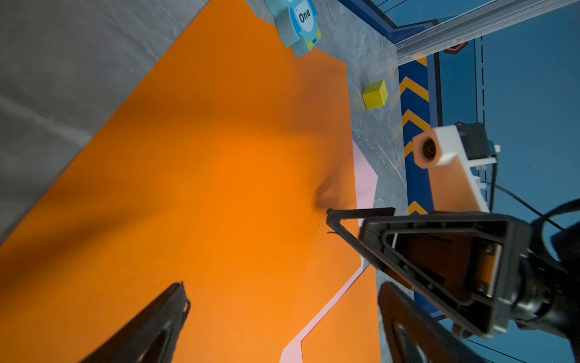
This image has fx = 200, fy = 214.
(1) In the frame, is the small yellow cube @ [375, 93] right or left of the jaws?
Solution: Right
(2) Which way in the image should the gripper move, vertically, to back off from the small yellow cube @ [375, 93]? Reply with up or down.
Solution: Down
